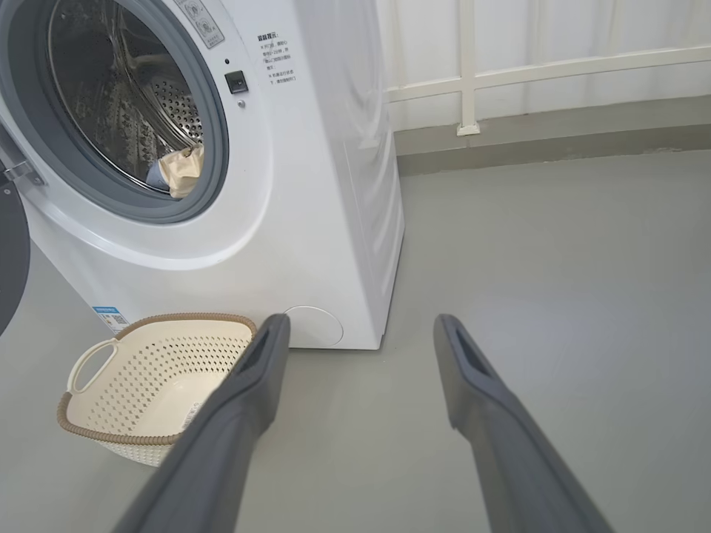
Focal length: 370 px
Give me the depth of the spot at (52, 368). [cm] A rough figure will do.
80 cm.

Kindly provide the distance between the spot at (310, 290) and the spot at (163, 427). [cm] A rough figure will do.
36 cm.

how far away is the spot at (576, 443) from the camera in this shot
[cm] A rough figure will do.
45 cm.

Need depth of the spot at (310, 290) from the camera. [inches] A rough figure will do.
22 in.

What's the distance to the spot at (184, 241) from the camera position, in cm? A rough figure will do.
57 cm.

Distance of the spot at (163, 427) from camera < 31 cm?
No.

